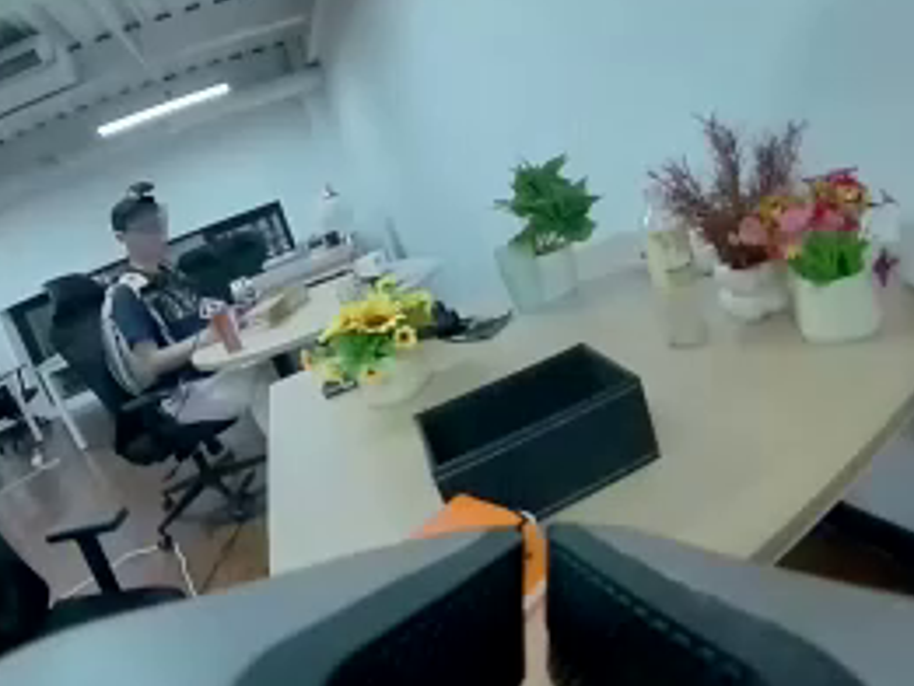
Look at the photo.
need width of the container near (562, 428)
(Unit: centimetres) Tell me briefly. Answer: Around 19.8 cm, I'd say.
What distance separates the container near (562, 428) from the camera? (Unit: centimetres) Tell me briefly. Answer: About 45.2 cm from the camera.
